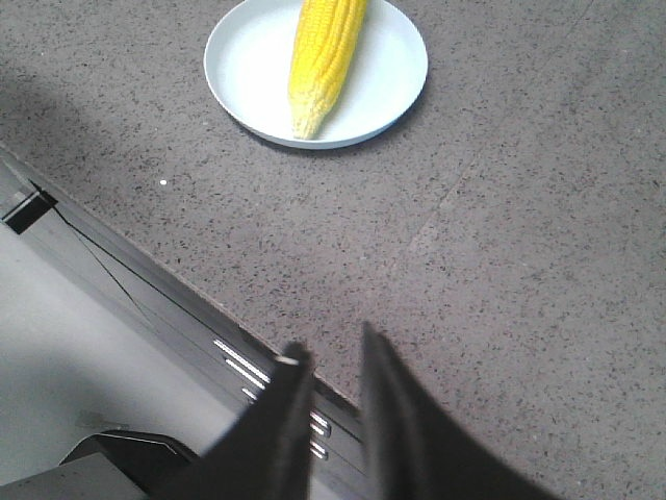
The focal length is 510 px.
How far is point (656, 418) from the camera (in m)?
0.310
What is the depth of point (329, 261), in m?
0.356
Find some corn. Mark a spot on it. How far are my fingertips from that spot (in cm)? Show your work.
Where the fingertips would meet: pixel (342, 378), depth: about 11.7 cm
Corn: pixel (329, 23), depth: about 40.0 cm
Forward = object depth - fingertip depth = 40.0 - 11.7 = 28.3 cm
Right of the fingertips: about -0.3 cm
Down from the fingertips: about -19.8 cm
Total distance = sqrt(forward^2 + right^2 + down^2) = sqrt(28.3^2 + (-0.3)^2 + (-19.8)^2) = 34.5 cm
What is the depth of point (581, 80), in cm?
44.6
